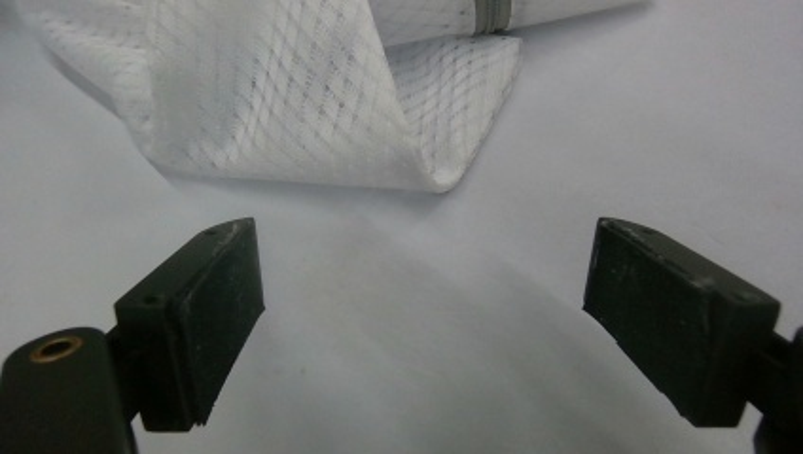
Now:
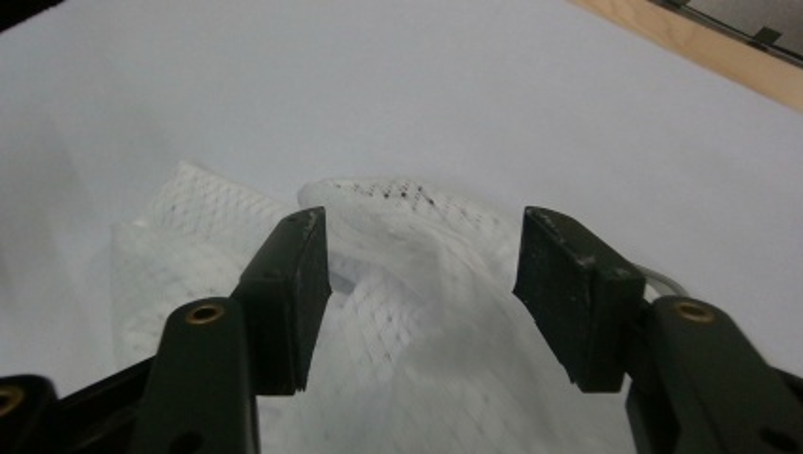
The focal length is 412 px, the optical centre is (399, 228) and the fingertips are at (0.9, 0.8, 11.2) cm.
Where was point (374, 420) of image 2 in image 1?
[226, 21]
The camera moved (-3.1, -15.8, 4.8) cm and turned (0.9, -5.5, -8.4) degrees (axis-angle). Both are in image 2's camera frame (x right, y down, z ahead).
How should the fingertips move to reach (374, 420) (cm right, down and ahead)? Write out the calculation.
In image 1: (226, 21)
Lens distortion: small
With the camera's turn undone = (226, 21) rotated by (-0.9, 5.5, 8.4) degrees = (302, 16)
Disparity in y = 16 - 420 = -404 px
Pixels from centre = 16 - 228 = -212 px
Depth = (focal length * move down - pixels from centre * move ahead) / disparity = (412 * (-15.8) - (-212) * 4.8) / (-404) = (-6509.6 - (-1017.6)) / (-404) = -5492 / (-404) = 13.6 cm
Right of the camera = (x - centre x) * depth / focal length = (374 - 399) * 13.6 / 412 = -0.8 cm
Down from the camera = (y - centre y) * depth / focal length = (420 - 228) * 13.6 / 412 = 6.3 cm
From the fingertips = (right, down, depth) - fingertips = (-0.8, 6.3, 13.6) - (0.9, 0.8, 11.2) = (-1.7, 5.5, 2.4) cm
Is that point where the fingertips would close? no
